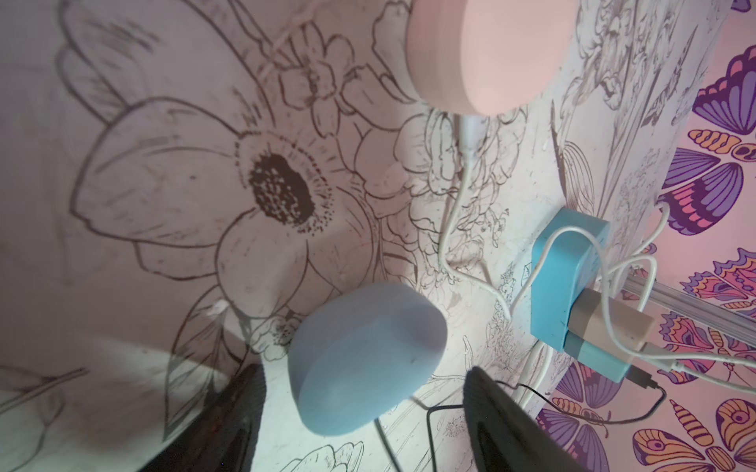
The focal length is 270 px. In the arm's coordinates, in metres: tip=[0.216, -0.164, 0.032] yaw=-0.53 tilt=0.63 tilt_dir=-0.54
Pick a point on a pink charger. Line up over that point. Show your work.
Pink charger: pixel (486, 50)
Where the gripper would land: (365, 381)
Offset right in the picture ≈ 0.041 m
Offset up in the picture ≈ 0.097 m
Picture right, in the arm's axes = (cos(yaw), sin(yaw)) = (cos(-0.53), sin(-0.53)) = (0.863, -0.506)
Picture up, in the arm's axes = (-sin(yaw), cos(yaw)) = (0.506, 0.863)
Move = offset right × picture right + offset up × picture up = 0.041 × (0.863, -0.506) + 0.097 × (0.506, 0.863) = (0.084, 0.063) m
Goal = tip + move = (0.216, -0.164) + (0.084, 0.063) = (0.300, -0.101) m
Length of the move = √(0.084² + 0.063²) = 0.105 m
Lined up to begin with (within 0.02 m)? 0.105 ≥ 0.02, so no
